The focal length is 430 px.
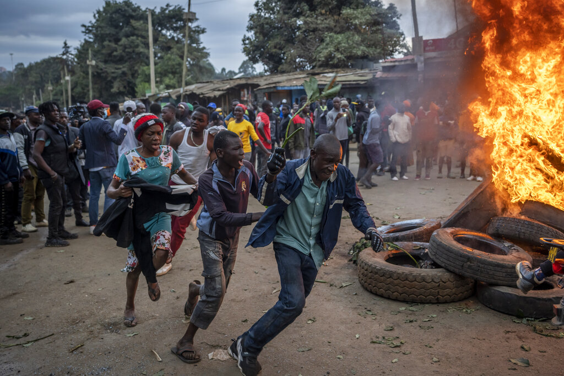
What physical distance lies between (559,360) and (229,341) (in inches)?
112

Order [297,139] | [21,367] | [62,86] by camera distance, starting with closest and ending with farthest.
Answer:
[21,367]
[297,139]
[62,86]

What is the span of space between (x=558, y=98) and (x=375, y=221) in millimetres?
3609

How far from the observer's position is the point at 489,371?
3.45 meters

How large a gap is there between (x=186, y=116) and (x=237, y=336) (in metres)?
6.68

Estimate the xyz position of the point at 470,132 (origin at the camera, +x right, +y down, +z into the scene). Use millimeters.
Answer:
(5271, -1539, 12000)

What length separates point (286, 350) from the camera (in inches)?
152

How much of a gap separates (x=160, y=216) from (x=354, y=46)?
83.8 ft

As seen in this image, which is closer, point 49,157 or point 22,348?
point 22,348

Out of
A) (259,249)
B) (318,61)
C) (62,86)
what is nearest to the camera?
(259,249)

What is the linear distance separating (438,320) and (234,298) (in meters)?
2.23

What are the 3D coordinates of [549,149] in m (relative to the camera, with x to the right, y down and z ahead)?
(3.55, -0.51, 5.71)

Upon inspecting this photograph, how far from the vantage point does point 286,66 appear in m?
32.1

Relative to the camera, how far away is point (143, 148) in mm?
4285

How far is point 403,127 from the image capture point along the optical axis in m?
12.3

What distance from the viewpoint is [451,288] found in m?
4.66

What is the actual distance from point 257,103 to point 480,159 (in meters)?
18.0

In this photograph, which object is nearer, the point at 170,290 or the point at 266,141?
the point at 170,290

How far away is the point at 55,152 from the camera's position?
23.8ft

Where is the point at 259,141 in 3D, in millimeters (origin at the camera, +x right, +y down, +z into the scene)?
(-512, -1048, 9617)

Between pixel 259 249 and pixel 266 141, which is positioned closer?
pixel 259 249

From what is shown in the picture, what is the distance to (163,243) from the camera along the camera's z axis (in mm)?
4121

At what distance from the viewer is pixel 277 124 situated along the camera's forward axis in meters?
14.4
